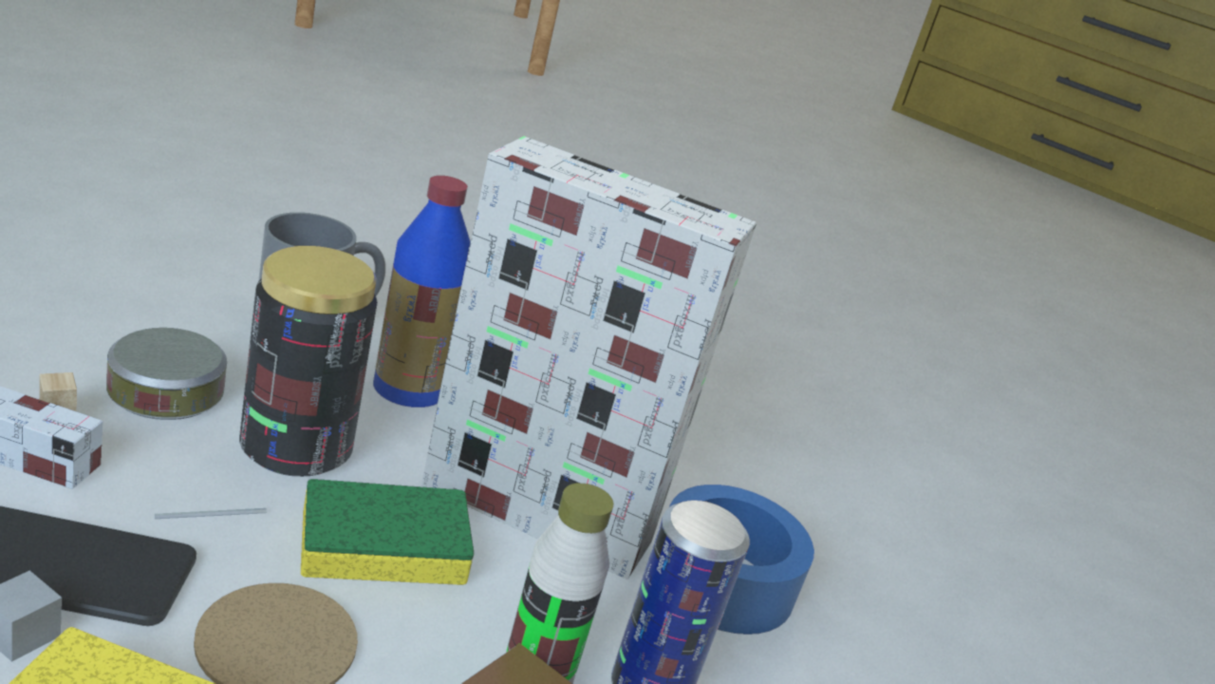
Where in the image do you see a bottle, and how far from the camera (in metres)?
[423, 298], 0.896 metres

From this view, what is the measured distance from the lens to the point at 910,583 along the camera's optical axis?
0.898 meters

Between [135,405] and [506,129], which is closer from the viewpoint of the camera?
[135,405]

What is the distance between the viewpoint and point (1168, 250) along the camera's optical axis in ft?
6.251

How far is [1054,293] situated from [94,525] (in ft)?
4.222

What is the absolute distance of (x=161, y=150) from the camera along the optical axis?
127.1 centimetres

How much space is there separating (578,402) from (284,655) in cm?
24.7

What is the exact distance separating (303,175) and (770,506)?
72.3cm

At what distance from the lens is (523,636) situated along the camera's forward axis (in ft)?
2.234

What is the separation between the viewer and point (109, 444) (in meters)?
0.810

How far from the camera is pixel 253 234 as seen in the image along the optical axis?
3.766 ft

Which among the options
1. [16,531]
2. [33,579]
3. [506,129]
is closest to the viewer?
[33,579]

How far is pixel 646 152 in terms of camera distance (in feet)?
5.527

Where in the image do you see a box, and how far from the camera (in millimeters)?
(580, 342), 759 millimeters

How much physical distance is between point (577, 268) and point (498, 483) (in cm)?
18.3

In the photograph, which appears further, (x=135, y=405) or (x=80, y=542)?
(x=135, y=405)

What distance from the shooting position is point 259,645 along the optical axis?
0.676 metres

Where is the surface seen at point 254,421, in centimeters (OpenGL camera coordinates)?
(-25.0, -5.6, -80.9)

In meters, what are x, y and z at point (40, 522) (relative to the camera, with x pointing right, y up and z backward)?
(-0.356, -0.113, -0.715)
